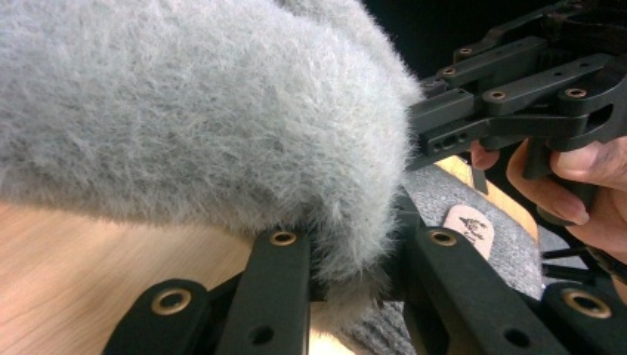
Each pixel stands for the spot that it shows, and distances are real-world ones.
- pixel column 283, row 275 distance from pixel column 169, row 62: 55 mm
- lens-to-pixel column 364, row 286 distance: 84 mm
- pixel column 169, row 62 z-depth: 74 mm
